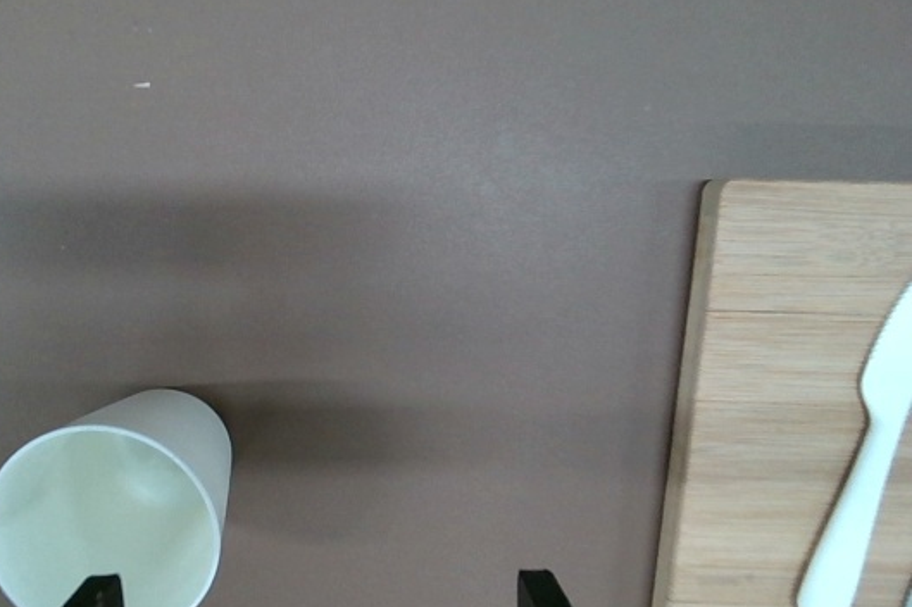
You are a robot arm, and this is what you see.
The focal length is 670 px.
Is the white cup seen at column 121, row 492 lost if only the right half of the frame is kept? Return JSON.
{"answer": "yes"}
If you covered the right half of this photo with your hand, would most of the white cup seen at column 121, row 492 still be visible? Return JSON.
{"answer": "yes"}
